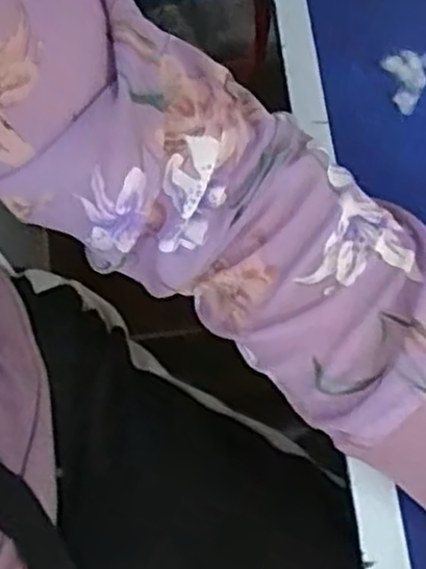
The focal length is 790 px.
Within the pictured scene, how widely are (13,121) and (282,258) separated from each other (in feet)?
0.40

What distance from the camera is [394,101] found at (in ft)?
1.37

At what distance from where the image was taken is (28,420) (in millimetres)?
451

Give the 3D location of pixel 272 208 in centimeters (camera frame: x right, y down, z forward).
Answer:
(2.5, -3.2, 32.7)

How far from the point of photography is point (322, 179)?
328mm

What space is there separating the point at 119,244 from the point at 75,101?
66 millimetres

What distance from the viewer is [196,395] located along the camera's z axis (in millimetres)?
516

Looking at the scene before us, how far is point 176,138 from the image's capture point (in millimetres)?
304

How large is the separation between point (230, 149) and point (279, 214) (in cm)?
3.4

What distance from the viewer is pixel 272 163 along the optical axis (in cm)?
32.8

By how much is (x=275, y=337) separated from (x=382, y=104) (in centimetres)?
16.5

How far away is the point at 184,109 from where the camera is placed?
303 millimetres

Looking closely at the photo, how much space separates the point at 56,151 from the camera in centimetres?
28.3

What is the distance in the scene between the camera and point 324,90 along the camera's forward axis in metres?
0.43

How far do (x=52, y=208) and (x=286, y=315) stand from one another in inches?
4.08

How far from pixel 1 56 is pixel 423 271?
0.19 m

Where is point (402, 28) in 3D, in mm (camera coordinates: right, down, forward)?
(111, -148, 438)

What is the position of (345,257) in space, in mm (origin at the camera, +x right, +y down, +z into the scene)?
(54, -11, 323)
